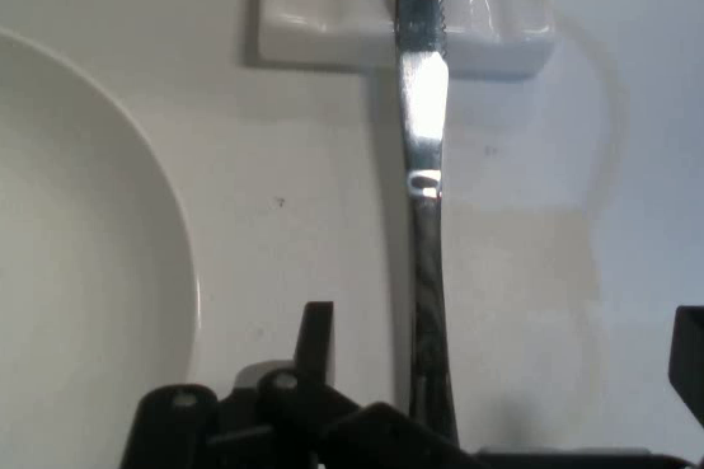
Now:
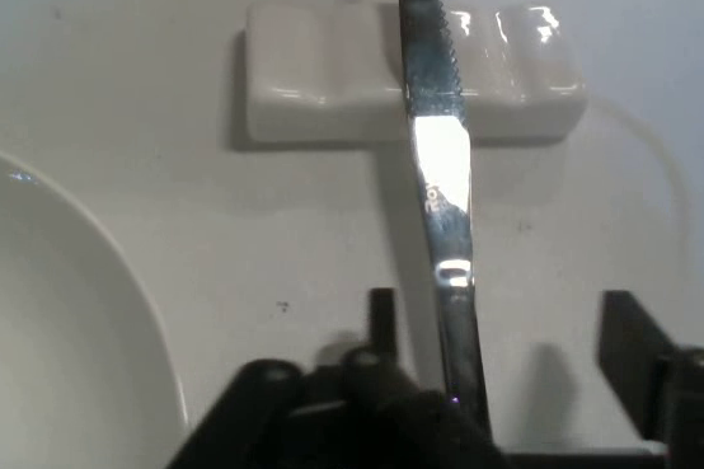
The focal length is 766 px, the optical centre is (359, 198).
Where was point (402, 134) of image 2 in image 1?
[391, 61]
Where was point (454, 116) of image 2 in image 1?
[436, 50]
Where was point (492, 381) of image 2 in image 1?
[450, 275]
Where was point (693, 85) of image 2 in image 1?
[653, 36]
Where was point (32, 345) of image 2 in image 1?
[71, 216]
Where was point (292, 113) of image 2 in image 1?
[297, 37]
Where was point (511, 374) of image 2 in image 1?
[467, 270]
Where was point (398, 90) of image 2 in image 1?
[390, 23]
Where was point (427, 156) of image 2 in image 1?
[410, 85]
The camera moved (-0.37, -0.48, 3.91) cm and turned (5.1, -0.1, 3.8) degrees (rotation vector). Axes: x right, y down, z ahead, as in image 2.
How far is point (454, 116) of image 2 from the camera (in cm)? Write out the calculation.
Match in image 1: (436, 50)
Lens distortion: small
With the camera's turn undone = (436, 50) rotated by (-5.1, 0.1, -3.8) degrees = (429, 115)
Disparity in x = 429 − 454 = -25 px
Pixels from centre = 429 − 359 = 70 px
Depth = (focal length × move right − pixels from centre × move ahead) / disparity = (766 × (-0.37) − 70 × 3.91) / (-25) = (-283.42 − 273.7) / (-25) = -557.12 / (-25) = 22.3 cm
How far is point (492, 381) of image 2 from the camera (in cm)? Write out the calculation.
Match in image 1: (450, 275)
Lens distortion: small
With the camera's turn undone = (450, 275) rotated by (-5.1, 0.1, -3.8) degrees = (460, 338)
Disparity in y = 338 − 381 = -43 px
Pixels from centre = 338 − 198 = 140 px
Depth = (focal length × move down − pixels from centre × move ahead) / disparity = (766 × (-0.48) − 140 × 3.91) / (-43) = (-367.68 − 547.4) / (-43) = -915.08 / (-43) = 21.3 cm
